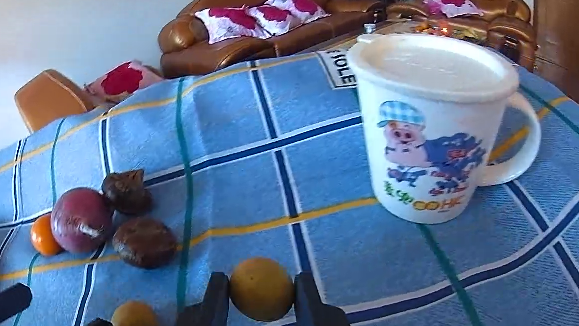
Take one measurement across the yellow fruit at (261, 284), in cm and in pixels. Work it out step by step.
Actual span ≈ 2.7 cm
Opposite edges: (260, 256), (263, 322)
Span in the image = √((263 − 260)² + (322 − 256)²) = 66 px
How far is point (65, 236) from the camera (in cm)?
19.8
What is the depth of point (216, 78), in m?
0.267
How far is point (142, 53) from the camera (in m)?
2.256
